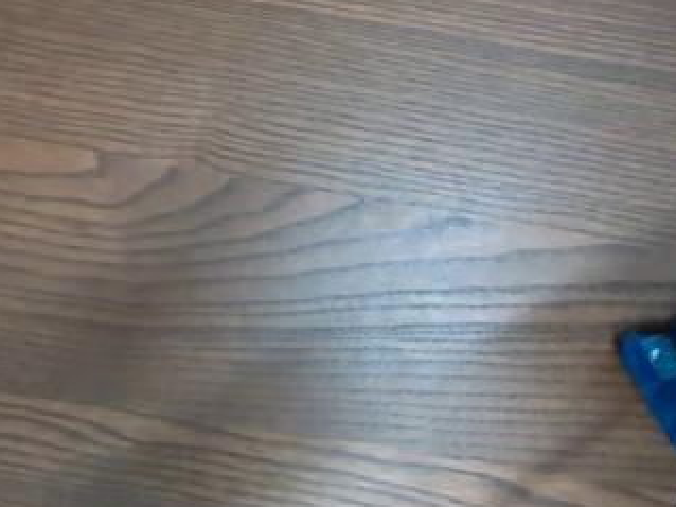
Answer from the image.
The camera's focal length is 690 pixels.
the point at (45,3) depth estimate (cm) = 34.1
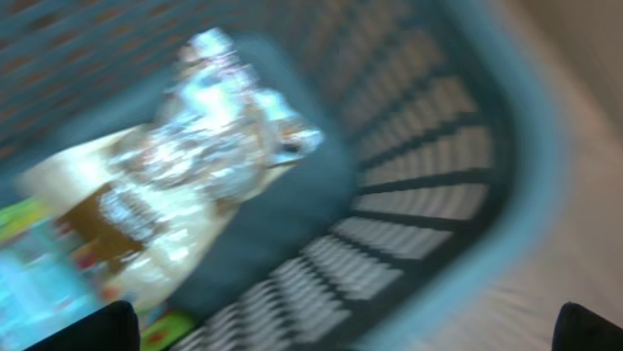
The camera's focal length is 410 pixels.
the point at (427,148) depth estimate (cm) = 29.0
